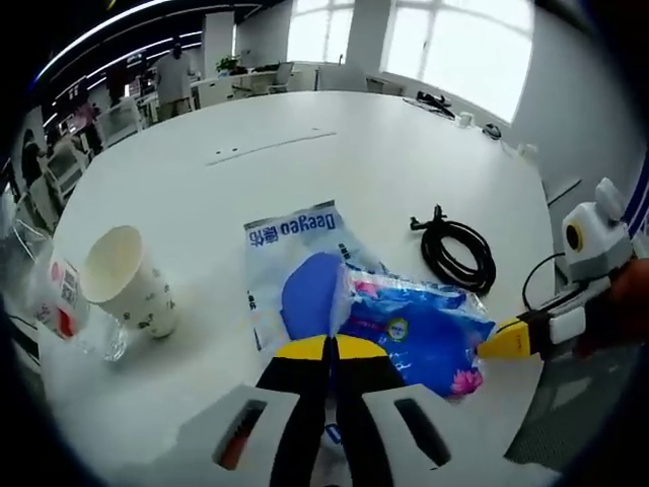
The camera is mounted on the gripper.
Along the camera's viewing axis, the blue packet @ (420, 329) is 0.139 meters out.
Between the broad white round table @ (303, 152) and the spot at (399, 330), the lens is nearest to the spot at (399, 330).
The image puts the spot at (287, 72) at a depth of 2.293 meters.
The spot at (330, 72) lies at roughly 1.279 meters from the camera.
